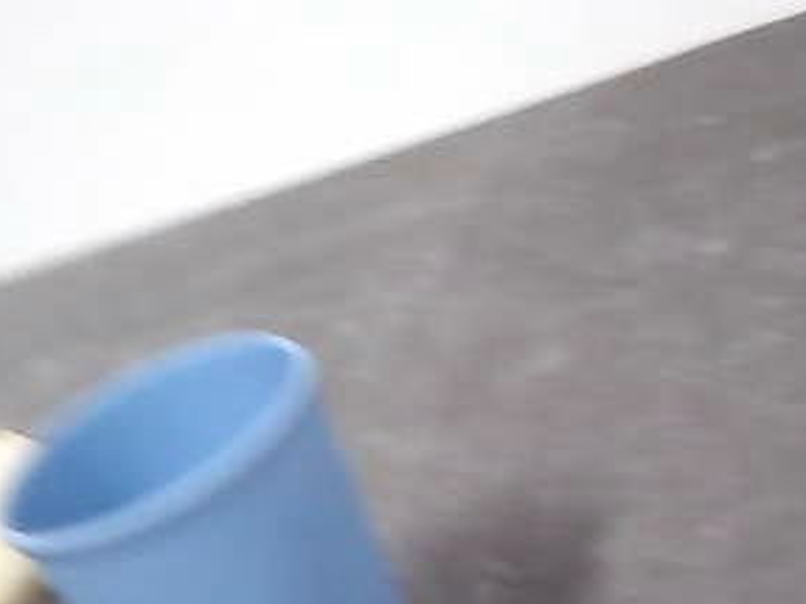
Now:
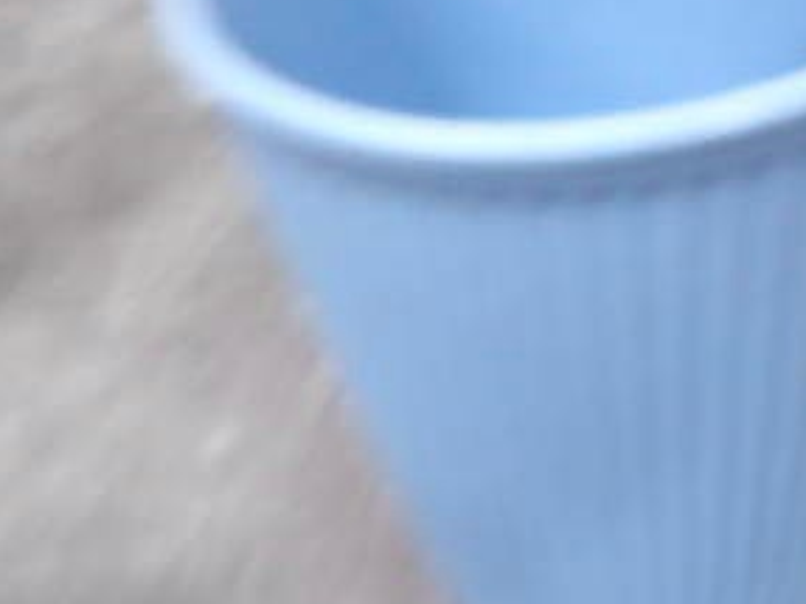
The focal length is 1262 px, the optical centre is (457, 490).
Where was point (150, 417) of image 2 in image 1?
out of view
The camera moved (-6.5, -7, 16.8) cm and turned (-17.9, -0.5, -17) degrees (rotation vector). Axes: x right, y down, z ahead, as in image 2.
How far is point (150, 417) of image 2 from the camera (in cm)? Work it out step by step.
Match in image 1: out of view, so can't triangulate
Depth: about 25.3 cm
